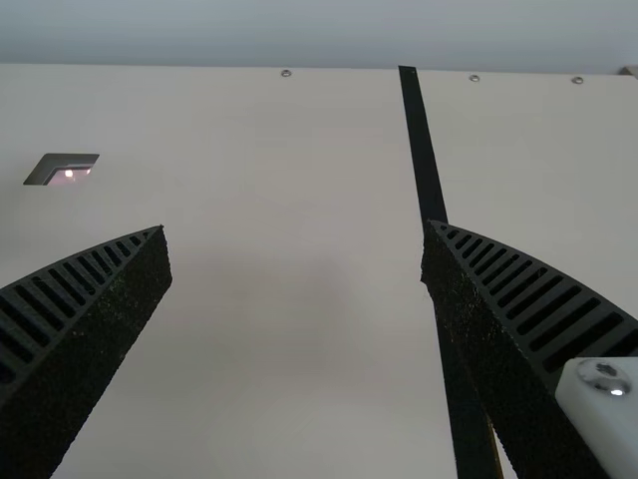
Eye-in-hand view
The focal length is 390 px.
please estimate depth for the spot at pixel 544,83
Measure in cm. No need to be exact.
53cm
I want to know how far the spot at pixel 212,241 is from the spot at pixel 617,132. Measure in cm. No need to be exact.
48cm
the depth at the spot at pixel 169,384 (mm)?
276mm
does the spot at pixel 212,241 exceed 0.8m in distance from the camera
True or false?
false
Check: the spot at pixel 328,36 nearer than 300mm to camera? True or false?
false
